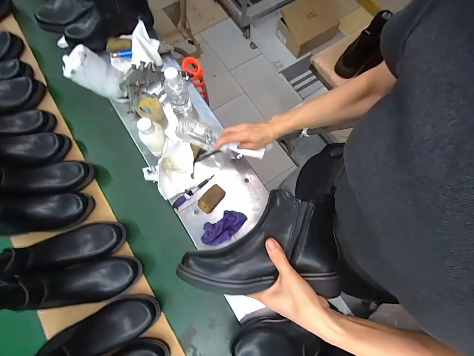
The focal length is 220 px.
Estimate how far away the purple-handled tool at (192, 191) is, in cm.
58.5
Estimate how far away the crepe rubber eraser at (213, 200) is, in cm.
57.5
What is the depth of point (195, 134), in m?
0.520
